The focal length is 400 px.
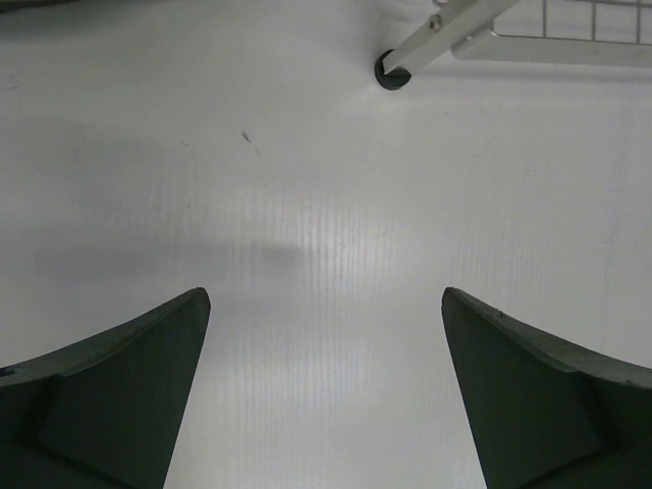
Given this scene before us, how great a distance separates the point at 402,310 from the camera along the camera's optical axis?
26.7 centimetres

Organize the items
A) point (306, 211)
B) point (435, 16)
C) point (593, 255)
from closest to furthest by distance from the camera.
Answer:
point (435, 16) < point (306, 211) < point (593, 255)

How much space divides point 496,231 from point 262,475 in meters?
0.225

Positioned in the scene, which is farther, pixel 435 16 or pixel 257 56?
pixel 257 56

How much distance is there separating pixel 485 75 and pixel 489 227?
0.342 feet

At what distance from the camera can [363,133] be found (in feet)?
0.814

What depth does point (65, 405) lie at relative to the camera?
0.069 metres

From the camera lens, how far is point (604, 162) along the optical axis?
1.020ft

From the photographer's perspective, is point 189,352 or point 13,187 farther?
point 13,187

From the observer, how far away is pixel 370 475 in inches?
10.61

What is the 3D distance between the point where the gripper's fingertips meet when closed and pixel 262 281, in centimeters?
9.5

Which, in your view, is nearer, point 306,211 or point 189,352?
point 189,352

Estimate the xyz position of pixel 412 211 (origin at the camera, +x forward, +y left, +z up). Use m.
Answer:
(0.263, -0.055, 0.026)

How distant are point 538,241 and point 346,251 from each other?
0.501ft

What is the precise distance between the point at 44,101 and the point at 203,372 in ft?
0.537

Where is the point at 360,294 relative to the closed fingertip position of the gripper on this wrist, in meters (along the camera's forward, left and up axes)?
(0.107, -0.022, -0.011)

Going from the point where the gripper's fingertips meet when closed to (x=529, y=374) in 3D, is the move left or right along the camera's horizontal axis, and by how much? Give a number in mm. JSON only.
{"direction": "right", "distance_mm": 45}

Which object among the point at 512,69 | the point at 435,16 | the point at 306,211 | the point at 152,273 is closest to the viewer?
the point at 435,16

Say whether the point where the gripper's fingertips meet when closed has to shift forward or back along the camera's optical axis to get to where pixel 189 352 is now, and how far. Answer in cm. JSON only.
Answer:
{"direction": "back", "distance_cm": 2.0}

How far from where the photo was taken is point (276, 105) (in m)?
0.231

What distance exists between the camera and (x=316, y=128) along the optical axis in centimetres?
23.9

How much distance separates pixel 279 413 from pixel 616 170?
0.315m

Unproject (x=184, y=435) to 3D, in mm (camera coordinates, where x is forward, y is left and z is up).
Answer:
(230, 83, -107)

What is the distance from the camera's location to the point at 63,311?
0.206 metres

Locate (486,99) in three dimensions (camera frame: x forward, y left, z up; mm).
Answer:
(273, -109, 104)

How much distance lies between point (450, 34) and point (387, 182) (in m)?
0.091

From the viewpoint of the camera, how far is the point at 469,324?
122 millimetres
